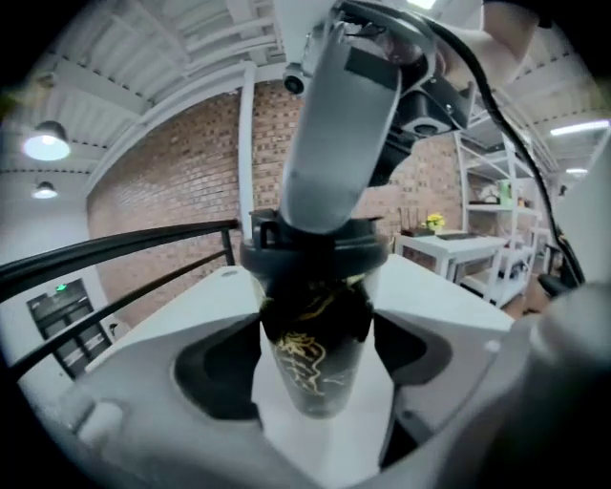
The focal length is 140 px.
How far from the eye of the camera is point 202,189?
3.666 ft

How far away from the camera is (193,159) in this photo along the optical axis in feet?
3.463

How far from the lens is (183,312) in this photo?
0.260 m

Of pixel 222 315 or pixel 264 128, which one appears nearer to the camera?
pixel 222 315

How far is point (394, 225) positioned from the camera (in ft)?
3.741

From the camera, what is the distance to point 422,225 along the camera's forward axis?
104.7 centimetres

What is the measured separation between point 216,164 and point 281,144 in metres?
0.618

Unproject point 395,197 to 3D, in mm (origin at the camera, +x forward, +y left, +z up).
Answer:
(1096, -737, 388)

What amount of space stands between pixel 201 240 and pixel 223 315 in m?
1.287

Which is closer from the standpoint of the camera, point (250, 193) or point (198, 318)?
point (198, 318)

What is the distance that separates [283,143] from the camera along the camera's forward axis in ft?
3.404

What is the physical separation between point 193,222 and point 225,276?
1.130m

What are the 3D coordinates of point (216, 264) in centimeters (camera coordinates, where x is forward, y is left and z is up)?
(124.8, 90.6, -21.0)

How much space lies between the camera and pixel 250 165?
963 millimetres

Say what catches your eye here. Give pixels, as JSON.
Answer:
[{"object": "upright travel cup", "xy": [310, 368]}]

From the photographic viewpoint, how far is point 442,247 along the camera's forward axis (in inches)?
24.13

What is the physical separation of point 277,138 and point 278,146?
7.3 cm

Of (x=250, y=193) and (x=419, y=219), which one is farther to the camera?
(x=419, y=219)
